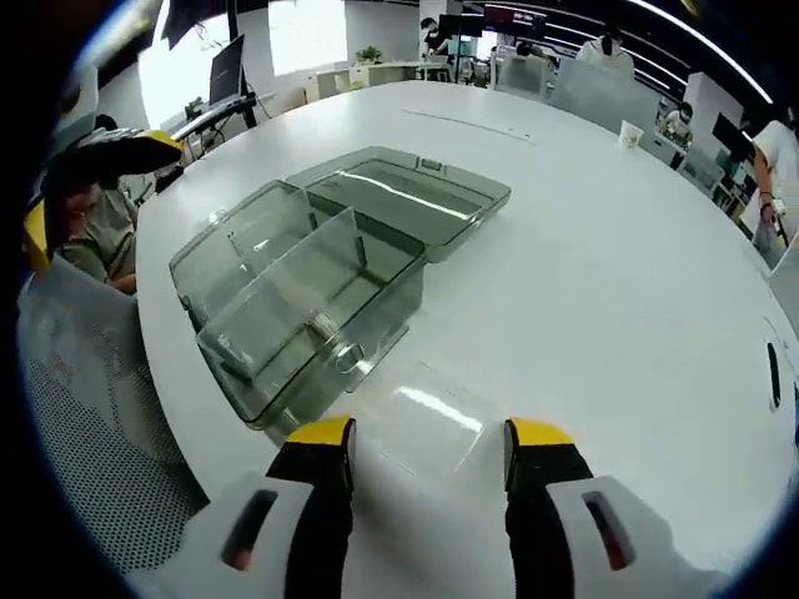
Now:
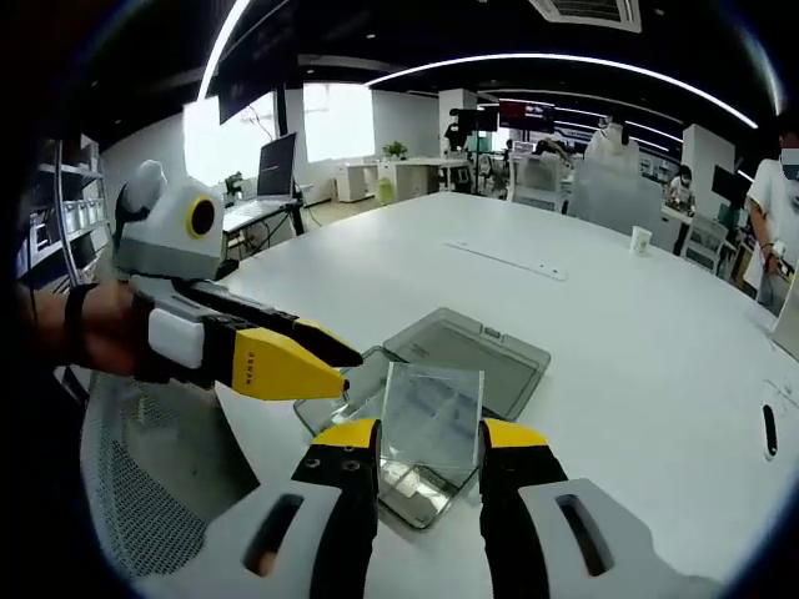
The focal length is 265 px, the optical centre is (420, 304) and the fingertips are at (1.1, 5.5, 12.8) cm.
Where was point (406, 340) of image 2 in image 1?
[322, 177]
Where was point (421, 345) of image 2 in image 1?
[340, 181]
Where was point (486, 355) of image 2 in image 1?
[424, 192]
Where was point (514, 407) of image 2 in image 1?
[455, 239]
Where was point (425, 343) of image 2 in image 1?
[345, 180]
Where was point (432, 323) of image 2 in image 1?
[362, 163]
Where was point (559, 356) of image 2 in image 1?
[525, 204]
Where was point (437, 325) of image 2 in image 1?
[369, 165]
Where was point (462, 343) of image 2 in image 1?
[393, 179]
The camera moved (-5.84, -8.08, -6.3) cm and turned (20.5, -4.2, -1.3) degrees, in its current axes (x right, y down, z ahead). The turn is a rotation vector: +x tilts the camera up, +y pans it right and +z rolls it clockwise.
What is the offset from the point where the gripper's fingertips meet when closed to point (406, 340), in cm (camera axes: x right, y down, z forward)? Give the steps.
In image 1: (322, 177)
Lens distortion: too large to triangulate
Depth ≈ 31.6 cm
Right of the camera = (x − centre x) × depth ÷ focal length = (406 − 420) × 31.6 ÷ 265 = -1.7 cm
Down from the camera = (y − centre y) × depth ÷ focal length = (340 − 304) × 31.6 ÷ 265 = 4.3 cm
Offset = (right, down, depth) − fingertips = (-1.7, 4.3, 31.6) − (1.1, 5.5, 12.8) = (-2.8, -1.2, 18.8) cm
Would the fingertips close on that exact spot? no
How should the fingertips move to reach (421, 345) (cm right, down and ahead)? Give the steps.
In image 1: (340, 181)
Lens distortion: too large to triangulate
Depth ≈ 31.7 cm
Right of the camera = (x − centre x) × depth ÷ focal length = (421 − 420) × 31.7 ÷ 265 = 0.1 cm
Down from the camera = (y − centre y) × depth ÷ focal length = (345 − 304) × 31.7 ÷ 265 = 4.9 cm
Offset = (right, down, depth) − fingertips = (0.1, 4.9, 31.7) − (1.1, 5.5, 12.8) = (-1.0, -0.6, 18.9) cm
Would the fingertips close on that exact spot? no
